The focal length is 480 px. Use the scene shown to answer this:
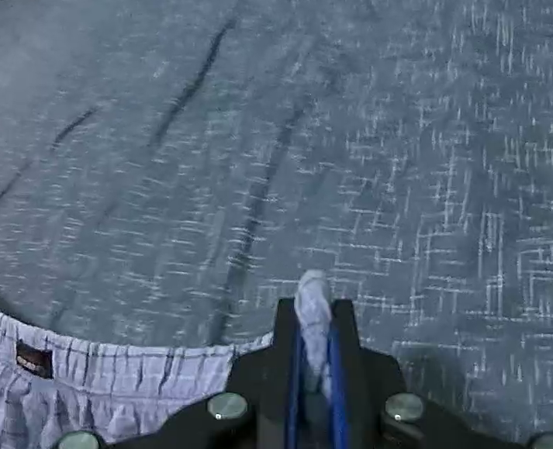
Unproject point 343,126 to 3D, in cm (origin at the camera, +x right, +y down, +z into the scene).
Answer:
(3.8, -5.6, 26.7)

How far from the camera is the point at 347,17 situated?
12.90 inches

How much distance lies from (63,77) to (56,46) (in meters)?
0.097

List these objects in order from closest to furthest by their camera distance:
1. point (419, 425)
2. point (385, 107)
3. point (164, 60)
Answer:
point (419, 425) → point (385, 107) → point (164, 60)

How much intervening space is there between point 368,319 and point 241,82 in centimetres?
20.2

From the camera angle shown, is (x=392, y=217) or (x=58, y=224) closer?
(x=392, y=217)

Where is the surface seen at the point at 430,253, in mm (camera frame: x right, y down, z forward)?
(69, 13, 205)

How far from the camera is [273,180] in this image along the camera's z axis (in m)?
0.265

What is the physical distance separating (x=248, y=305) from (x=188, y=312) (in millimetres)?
34

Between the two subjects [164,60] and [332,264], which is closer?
[332,264]

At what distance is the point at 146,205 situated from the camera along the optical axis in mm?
293

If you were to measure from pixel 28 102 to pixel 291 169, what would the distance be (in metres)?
0.350

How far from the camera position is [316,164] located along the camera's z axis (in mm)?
260

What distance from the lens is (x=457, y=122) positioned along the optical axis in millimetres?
236

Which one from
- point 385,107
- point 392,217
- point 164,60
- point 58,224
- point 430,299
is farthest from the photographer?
point 164,60

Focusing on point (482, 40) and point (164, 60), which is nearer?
point (482, 40)

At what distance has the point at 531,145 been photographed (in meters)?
0.209

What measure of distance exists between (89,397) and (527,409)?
6.70 inches

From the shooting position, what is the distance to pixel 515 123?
22.0cm

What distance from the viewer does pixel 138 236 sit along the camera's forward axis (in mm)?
281

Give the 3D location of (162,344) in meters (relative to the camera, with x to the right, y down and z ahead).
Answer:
(-0.058, 0.061, 0.232)

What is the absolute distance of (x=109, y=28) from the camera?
47.2cm

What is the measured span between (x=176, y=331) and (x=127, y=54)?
0.298 meters
